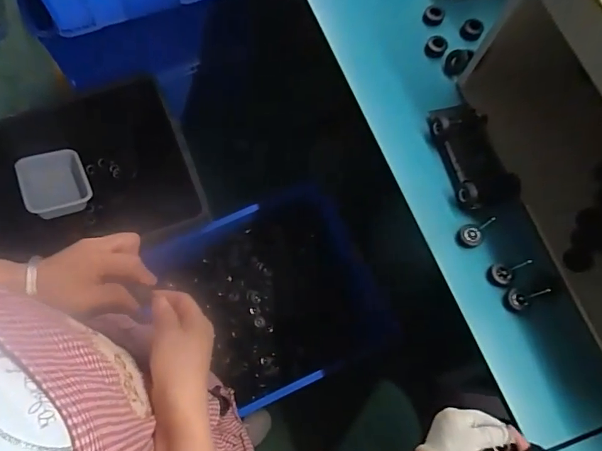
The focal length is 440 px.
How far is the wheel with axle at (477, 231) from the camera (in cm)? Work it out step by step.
Edges: (456, 232), (495, 221)
True size ≈ 6.3 cm
Size in pixels = √((495 − 456)² + (232 − 221)²) = 41 px
Depth = focal length × true size / size in pixels = 440 × 6.3 / 41 = 67.6 cm
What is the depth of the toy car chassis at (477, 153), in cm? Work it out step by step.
Edges: (451, 107), (494, 207)
True size ≈ 18.2 cm
Size in pixels = √((494 − 451)² + (207 − 107)²) = 109 px
Depth = focal length × true size / size in pixels = 440 × 18.2 / 109 = 73.5 cm
